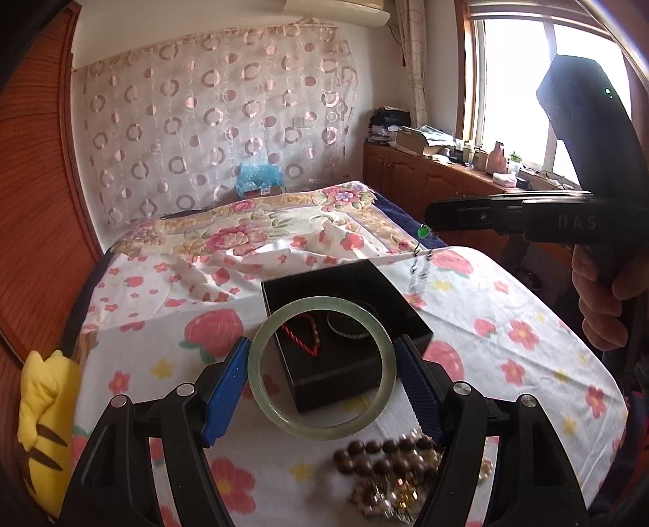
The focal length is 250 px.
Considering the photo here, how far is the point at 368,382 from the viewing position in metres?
0.201

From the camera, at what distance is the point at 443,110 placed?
1539 mm

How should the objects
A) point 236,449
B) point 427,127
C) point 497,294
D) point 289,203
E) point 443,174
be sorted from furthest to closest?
point 427,127 → point 443,174 → point 289,203 → point 497,294 → point 236,449

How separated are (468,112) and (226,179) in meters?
2.000

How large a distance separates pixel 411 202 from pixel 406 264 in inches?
60.88

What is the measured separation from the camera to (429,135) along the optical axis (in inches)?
55.88

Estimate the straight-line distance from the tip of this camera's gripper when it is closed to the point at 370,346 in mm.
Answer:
130

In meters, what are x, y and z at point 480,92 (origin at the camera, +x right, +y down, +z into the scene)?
(1.211, -1.420, 1.245)

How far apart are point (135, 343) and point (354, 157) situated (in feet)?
7.316

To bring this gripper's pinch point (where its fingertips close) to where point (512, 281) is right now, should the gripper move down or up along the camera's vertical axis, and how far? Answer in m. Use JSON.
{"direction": "up", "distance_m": 0.025}

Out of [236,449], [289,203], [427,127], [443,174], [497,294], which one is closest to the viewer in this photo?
[236,449]

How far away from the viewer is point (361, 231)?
106.5cm

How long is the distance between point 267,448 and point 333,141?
2.158 metres

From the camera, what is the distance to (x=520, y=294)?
317 mm

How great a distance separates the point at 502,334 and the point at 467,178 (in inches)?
51.90

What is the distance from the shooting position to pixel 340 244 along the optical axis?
809 mm

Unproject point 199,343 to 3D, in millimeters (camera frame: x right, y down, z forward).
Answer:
(-143, 78, 253)

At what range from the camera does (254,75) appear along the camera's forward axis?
1364mm

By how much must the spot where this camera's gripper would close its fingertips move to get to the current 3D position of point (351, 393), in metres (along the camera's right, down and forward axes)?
(0.024, 0.069, 0.072)

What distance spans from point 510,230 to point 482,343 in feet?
0.683

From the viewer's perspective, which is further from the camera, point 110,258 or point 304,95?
point 304,95

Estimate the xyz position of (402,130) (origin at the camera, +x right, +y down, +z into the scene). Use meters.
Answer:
(0.583, -1.078, 1.556)

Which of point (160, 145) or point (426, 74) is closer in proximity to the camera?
point (160, 145)

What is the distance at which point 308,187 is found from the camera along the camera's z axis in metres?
2.051

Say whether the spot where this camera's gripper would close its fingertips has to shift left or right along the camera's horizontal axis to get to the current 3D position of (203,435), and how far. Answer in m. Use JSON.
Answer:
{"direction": "left", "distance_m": 0.036}

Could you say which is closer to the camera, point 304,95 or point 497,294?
point 497,294

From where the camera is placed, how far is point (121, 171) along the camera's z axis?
1312mm
